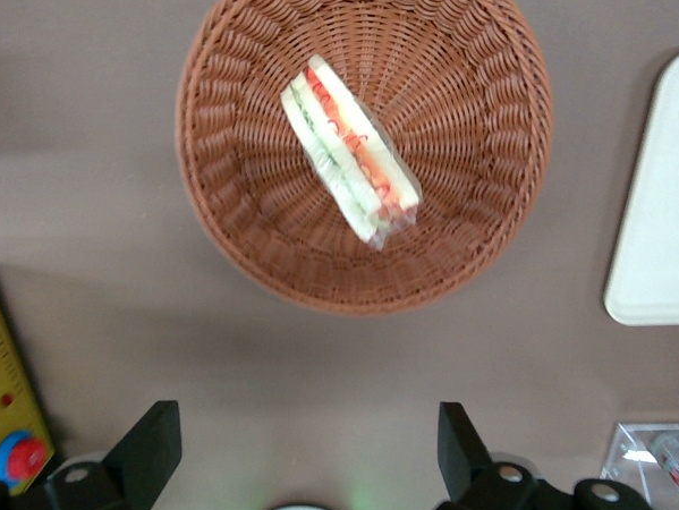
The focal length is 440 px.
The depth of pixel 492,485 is 10 cm.
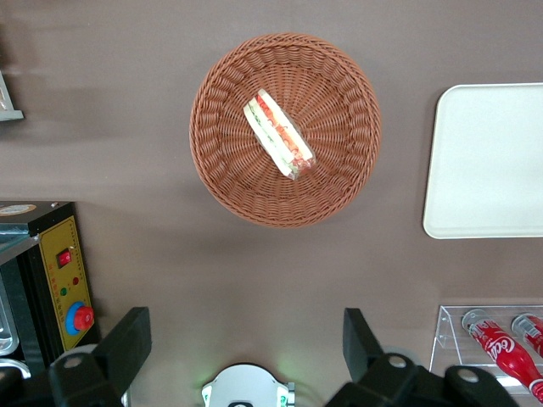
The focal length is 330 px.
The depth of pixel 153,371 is 72 cm.
